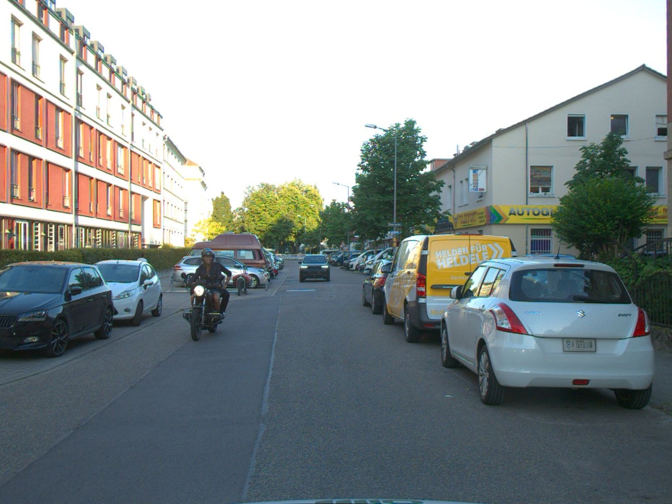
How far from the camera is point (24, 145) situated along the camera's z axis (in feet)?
122

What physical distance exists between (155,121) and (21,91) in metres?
33.6

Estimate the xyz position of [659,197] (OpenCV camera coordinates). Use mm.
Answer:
(5823, -937, 12226)

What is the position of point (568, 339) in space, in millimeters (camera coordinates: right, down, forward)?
(2253, 810, 6597)

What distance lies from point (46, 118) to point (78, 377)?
35.5 m

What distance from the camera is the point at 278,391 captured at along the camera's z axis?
7.50m

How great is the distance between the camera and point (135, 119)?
2439 inches

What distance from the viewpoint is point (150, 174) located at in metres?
68.9

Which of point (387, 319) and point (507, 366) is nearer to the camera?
point (507, 366)

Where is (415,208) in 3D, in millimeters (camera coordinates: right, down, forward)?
(5129, -2680, 43795)

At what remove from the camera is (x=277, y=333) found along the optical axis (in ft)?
43.2

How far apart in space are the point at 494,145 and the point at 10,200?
26856 mm

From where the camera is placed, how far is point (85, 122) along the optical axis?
47.9m

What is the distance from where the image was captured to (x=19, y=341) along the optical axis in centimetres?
1031

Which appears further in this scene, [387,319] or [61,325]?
[387,319]

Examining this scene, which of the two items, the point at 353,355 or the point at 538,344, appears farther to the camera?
the point at 353,355

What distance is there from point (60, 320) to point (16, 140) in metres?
28.8

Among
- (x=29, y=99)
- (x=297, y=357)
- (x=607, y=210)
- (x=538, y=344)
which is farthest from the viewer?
(x=29, y=99)

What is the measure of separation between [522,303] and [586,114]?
3649 centimetres

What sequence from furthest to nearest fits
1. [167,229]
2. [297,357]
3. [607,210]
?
1. [167,229]
2. [607,210]
3. [297,357]

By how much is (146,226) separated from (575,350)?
65.3 meters

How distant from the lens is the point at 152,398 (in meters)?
7.38

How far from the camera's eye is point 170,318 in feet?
59.6
